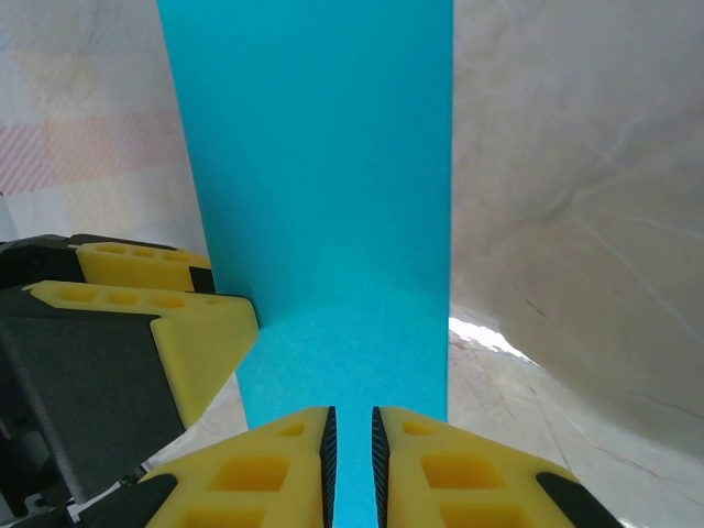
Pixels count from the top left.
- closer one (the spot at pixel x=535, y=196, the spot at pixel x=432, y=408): the spot at pixel x=535, y=196
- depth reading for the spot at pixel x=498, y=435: 10.9 cm
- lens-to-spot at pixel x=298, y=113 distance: 11.4 cm
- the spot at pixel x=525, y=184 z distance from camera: 8.3 cm
